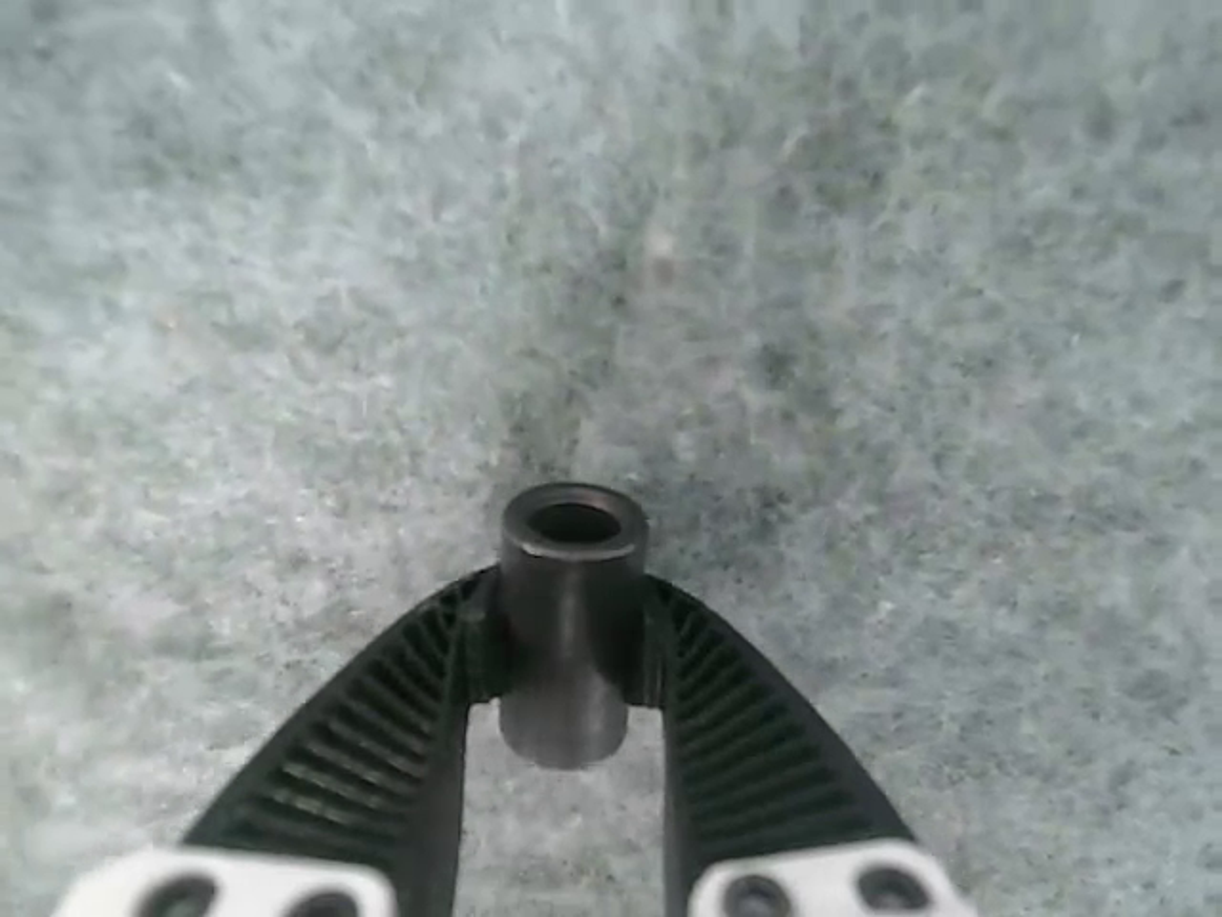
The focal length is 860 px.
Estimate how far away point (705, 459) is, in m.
0.124
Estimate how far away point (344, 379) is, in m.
0.122
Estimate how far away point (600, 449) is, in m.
0.124
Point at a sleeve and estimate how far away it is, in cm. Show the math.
Pixel: (568, 640)
Opposite edges: (564, 769), (570, 484)
Size in pixels = sqrt((570 - 564)**2 + (769 - 484)**2) = 285 px
Physical size ~ 3.9 cm
Depth = focal length * physical size / size in pixels = 860 * 3.9 / 285 = 11.8 cm
